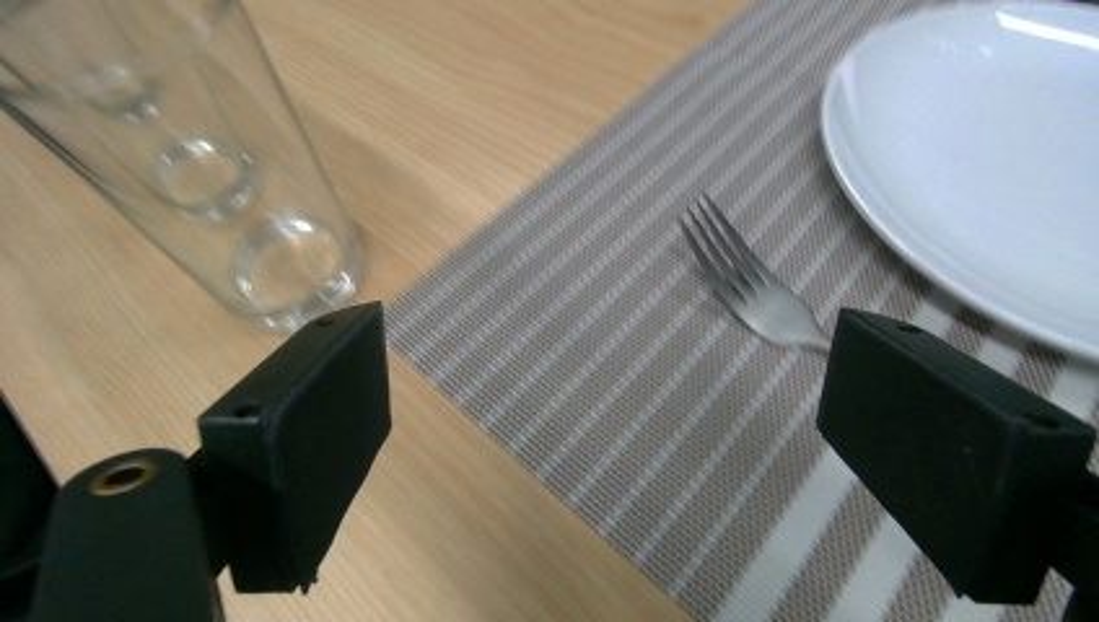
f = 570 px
Distance of the plate from the lens? Write numbers in words. Answer: two hundred forty-one millimetres
What's the physical length of the fork? Write numbers in words. Answer: seventy millimetres
